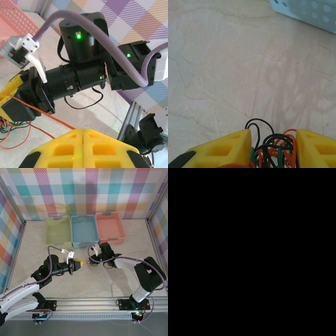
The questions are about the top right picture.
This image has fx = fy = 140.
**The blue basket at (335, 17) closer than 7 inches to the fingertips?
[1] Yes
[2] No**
[1]

